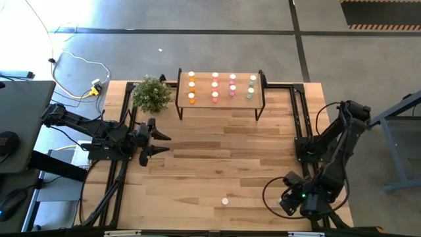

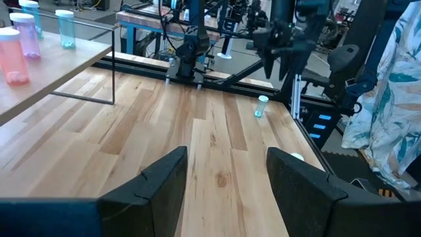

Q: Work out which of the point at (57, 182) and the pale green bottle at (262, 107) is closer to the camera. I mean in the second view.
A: The point at (57, 182), it seems.
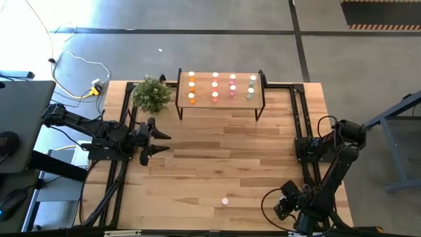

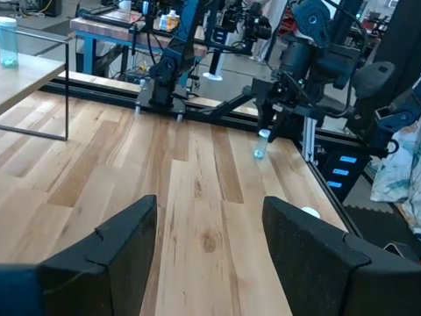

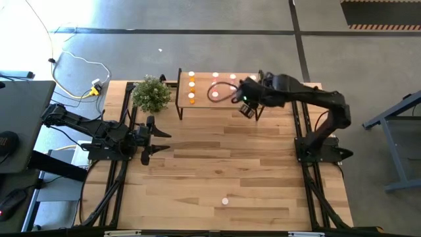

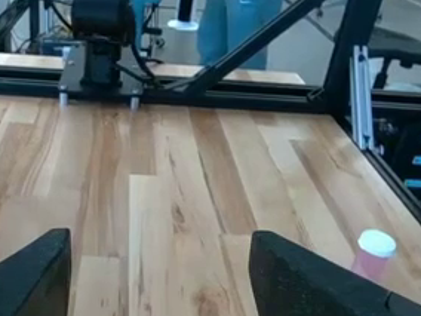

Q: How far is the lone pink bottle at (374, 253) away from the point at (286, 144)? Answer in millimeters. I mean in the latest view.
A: They're about 290mm apart.
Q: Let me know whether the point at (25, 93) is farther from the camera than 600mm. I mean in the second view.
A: No
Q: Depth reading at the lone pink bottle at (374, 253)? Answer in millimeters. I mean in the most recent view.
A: Approximately 414mm.
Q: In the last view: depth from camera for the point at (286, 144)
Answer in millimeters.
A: Estimated at 686mm.
